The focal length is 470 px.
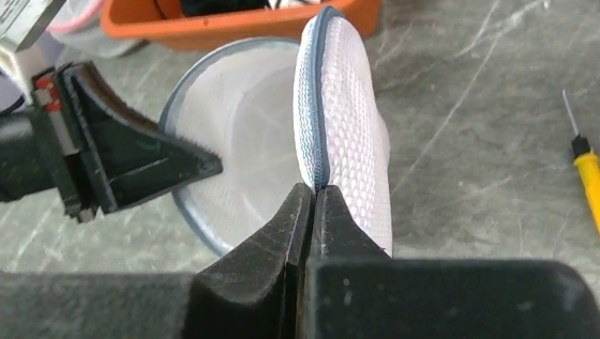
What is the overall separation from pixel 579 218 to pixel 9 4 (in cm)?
43.7

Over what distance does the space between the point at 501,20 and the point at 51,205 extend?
65.5 cm

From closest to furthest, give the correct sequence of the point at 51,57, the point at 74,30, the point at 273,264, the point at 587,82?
the point at 273,264 → the point at 587,82 → the point at 74,30 → the point at 51,57

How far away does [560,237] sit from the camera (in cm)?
38.0

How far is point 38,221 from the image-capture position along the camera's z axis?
2.340ft

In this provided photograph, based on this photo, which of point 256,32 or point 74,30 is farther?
point 74,30

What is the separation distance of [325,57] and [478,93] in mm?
333

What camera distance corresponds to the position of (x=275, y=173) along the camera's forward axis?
0.36m

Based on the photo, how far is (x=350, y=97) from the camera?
16.5cm

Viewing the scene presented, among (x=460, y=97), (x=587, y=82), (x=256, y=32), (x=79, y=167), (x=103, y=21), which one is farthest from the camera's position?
(x=103, y=21)

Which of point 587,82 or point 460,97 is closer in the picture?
point 587,82

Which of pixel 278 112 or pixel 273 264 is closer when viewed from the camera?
pixel 273 264

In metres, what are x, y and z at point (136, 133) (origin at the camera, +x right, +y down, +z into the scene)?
(-0.110, -0.025, 0.324)

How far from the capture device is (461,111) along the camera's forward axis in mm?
451

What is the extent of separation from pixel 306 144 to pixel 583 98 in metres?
0.36

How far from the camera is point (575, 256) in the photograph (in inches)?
14.62

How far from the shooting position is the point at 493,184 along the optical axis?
16.46 inches

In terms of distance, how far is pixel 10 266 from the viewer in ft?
2.33

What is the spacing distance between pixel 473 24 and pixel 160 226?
0.44 meters

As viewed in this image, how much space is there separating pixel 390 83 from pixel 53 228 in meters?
0.52

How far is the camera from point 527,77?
16.85 inches

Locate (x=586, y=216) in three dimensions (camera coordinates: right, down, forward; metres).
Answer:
(0.241, 0.040, 0.374)

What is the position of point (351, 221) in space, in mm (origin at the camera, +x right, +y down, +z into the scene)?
(12, 12, 106)
